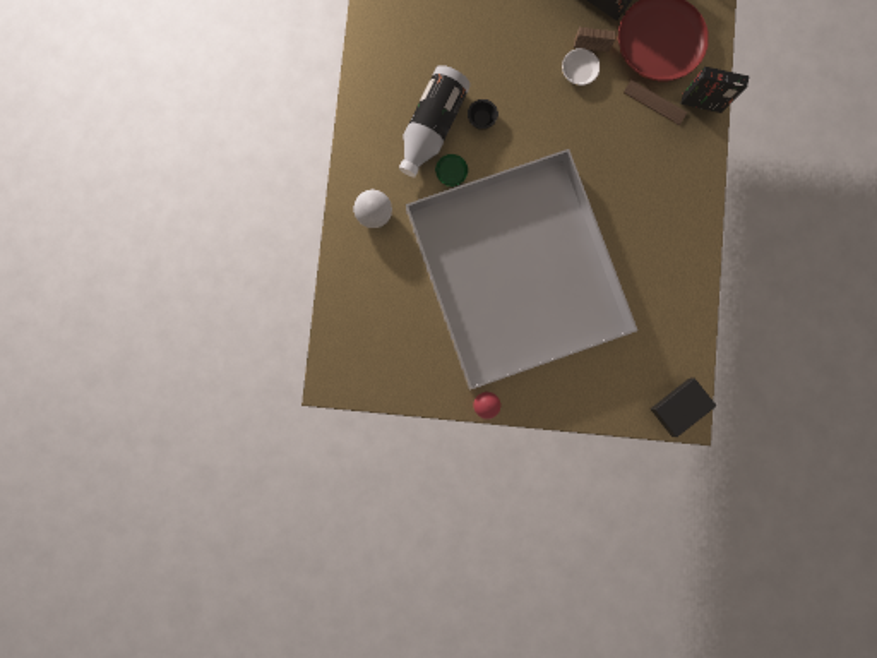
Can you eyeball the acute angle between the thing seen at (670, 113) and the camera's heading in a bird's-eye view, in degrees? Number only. 59
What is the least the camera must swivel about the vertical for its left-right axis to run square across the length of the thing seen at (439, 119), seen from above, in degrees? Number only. 25
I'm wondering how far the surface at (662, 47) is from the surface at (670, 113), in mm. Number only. 117
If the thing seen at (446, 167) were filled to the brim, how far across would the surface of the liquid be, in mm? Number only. 52
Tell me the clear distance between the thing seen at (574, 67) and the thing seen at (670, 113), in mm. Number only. 53
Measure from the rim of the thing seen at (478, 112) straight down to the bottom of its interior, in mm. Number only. 17
